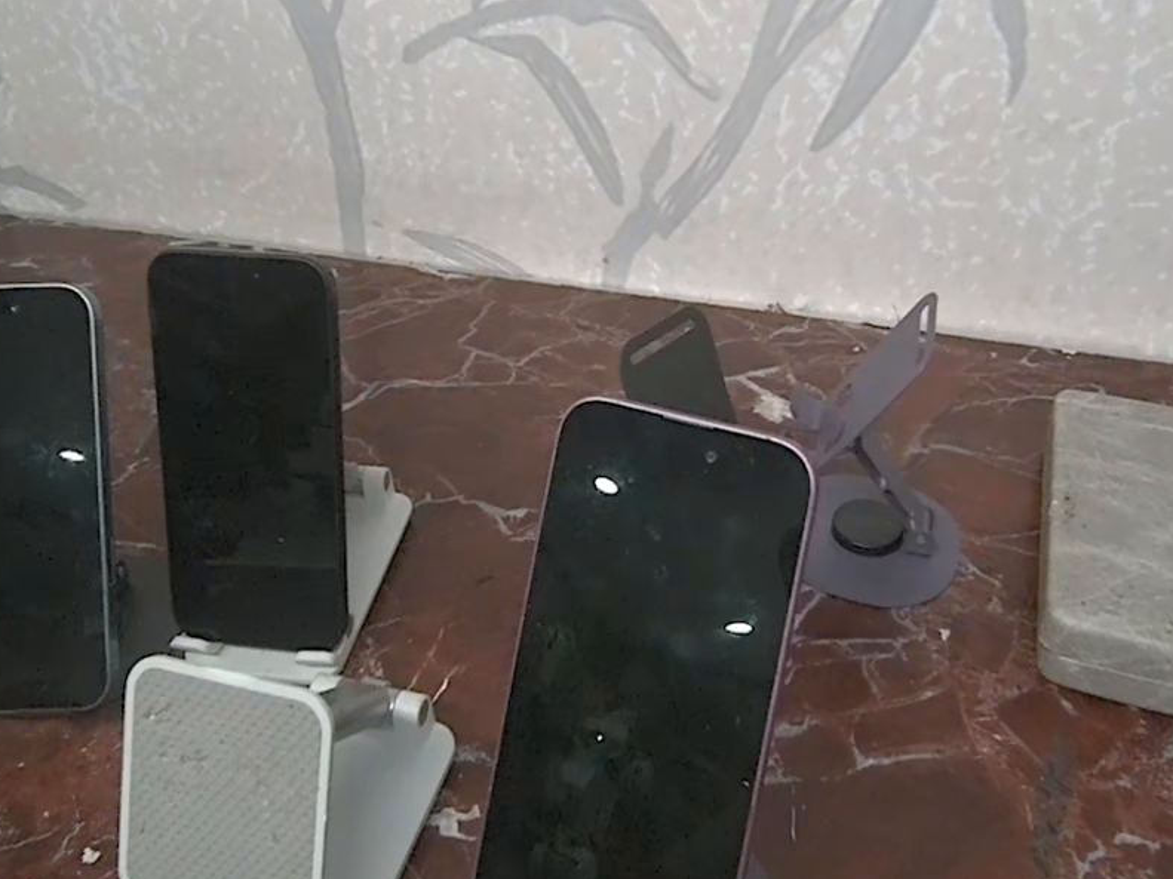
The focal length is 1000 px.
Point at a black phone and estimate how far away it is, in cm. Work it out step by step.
Position in the image: (681, 503)
Endpoints: (508, 697), (766, 746)
Span in pixels = sqrt((766 - 508)^2 + (746 - 697)^2) = 263 px
Real span: about 7.0 cm
Distance from the camera = focal length * real span / span in pixels = 1000 * 7.0 / 263 = 26.6 cm
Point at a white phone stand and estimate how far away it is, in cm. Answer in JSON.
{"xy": [285, 768], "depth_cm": 27.6}
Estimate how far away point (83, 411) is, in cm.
36.4
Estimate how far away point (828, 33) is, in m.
0.596
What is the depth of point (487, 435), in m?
0.537
